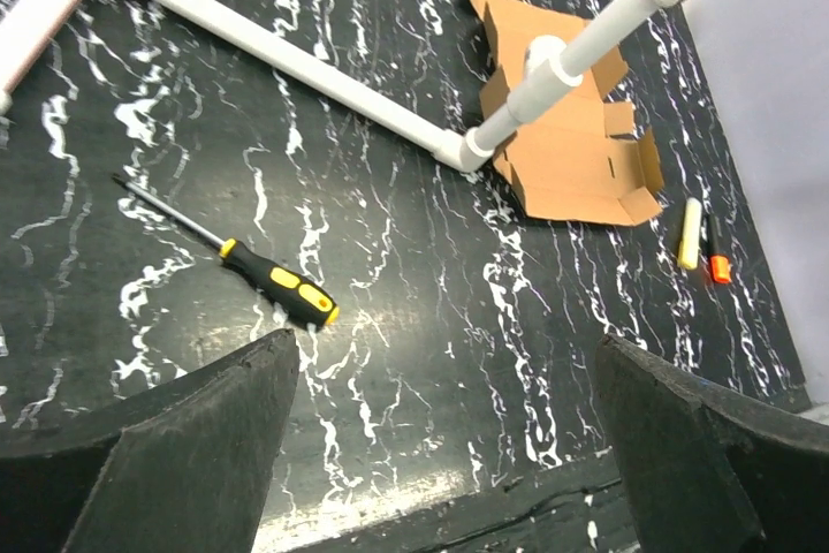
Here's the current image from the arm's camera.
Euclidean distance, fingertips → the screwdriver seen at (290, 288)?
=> around 278 millimeters
